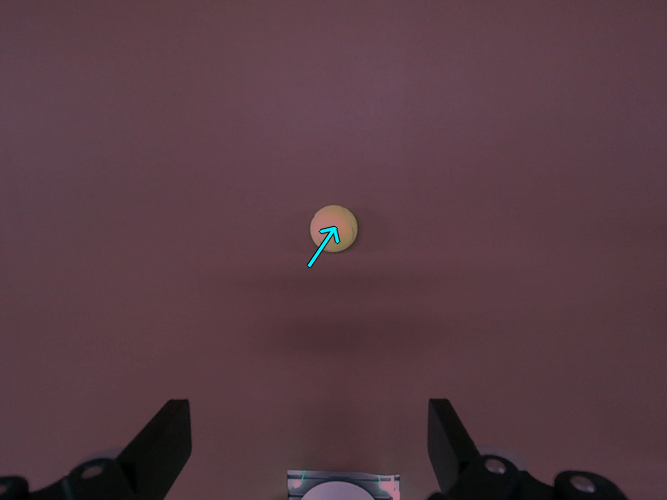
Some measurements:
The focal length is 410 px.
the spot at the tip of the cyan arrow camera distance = 55cm
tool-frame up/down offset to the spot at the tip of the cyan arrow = Up by 6cm
